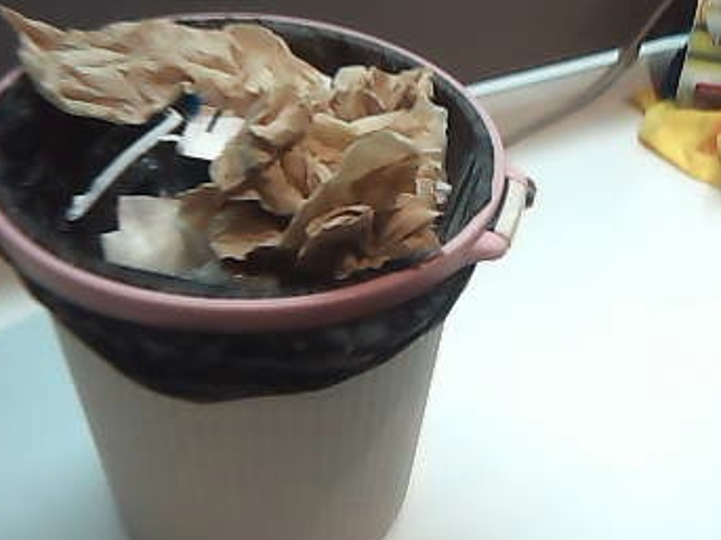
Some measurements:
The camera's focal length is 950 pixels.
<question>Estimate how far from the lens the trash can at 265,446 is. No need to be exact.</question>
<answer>Around 46cm.</answer>
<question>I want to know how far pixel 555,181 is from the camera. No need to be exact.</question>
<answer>Around 92cm.</answer>
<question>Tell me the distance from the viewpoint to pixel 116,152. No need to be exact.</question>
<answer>Around 48cm.</answer>
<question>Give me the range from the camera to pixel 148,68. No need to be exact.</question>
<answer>Around 49cm.</answer>
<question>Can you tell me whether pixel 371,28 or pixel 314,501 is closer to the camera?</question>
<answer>Pixel 314,501.</answer>
